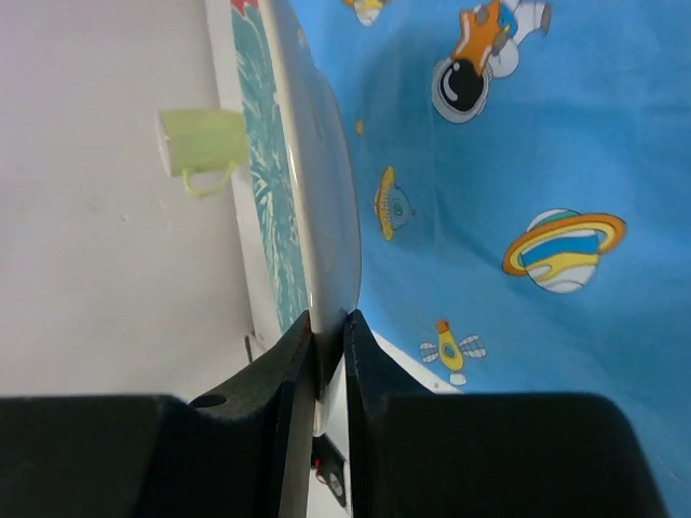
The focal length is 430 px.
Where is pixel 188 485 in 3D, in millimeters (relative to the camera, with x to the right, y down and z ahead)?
(-15, 21, 39)

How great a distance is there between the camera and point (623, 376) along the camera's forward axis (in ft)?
0.564

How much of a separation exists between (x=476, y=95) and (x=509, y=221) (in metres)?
0.064

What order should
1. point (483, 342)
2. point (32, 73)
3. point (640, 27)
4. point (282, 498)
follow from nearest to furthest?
point (282, 498), point (640, 27), point (483, 342), point (32, 73)

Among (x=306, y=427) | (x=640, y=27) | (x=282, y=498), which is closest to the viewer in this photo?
(x=282, y=498)

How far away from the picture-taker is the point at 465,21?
205 millimetres

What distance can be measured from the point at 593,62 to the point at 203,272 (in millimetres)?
714

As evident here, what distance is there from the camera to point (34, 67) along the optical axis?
0.578m

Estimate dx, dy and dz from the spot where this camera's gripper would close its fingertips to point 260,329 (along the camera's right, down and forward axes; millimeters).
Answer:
(-154, 105, 634)

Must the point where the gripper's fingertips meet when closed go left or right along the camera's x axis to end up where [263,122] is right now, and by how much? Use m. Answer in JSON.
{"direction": "left", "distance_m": 0.040}

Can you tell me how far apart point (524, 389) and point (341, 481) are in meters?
0.411

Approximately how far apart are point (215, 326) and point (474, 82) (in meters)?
0.713

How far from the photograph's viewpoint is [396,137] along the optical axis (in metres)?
0.277

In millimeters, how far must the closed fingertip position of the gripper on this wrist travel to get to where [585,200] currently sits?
113

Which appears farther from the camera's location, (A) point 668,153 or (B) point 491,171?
(B) point 491,171

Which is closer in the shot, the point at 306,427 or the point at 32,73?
the point at 306,427

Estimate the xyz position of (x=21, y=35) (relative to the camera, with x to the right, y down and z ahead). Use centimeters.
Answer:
(-43.5, -30.2, 56.3)

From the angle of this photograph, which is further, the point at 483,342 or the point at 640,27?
the point at 483,342

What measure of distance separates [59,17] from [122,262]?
14.10 inches

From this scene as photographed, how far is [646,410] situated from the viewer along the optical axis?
167mm

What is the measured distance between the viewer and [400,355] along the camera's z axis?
347mm

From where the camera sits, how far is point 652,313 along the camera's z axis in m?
0.157

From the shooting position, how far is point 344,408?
1.588 feet

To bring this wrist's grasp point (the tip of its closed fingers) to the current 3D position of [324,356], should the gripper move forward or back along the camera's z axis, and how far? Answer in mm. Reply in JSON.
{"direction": "back", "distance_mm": 27}

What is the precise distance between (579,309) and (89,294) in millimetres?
732

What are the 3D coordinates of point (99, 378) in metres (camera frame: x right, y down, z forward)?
(-0.434, 0.204, 0.741)

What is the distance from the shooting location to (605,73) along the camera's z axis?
0.154 metres
